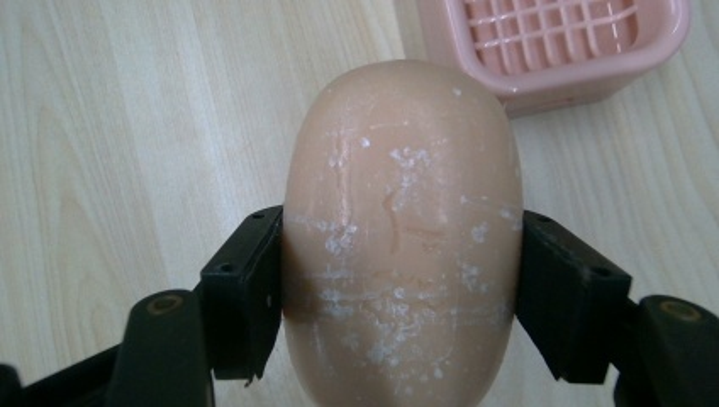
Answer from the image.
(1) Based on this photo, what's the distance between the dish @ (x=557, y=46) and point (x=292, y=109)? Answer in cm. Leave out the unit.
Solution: 11.0
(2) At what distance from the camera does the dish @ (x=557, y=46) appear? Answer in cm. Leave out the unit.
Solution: 14.0
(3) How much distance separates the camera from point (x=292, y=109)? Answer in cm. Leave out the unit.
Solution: 16.6
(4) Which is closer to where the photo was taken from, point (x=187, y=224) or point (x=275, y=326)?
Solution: point (x=275, y=326)
